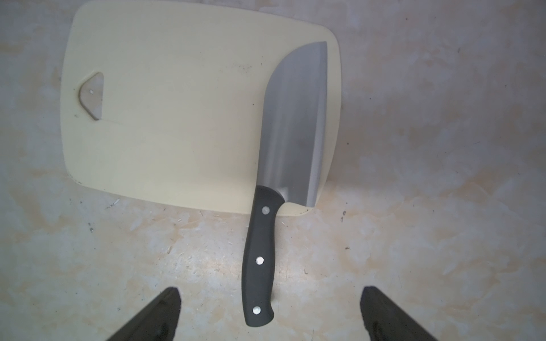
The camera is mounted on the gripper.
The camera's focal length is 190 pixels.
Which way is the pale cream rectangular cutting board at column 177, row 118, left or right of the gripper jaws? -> left
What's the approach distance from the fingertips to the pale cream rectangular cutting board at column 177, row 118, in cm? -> about 13.7 centimetres
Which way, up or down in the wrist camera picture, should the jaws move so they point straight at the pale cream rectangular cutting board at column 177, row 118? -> up
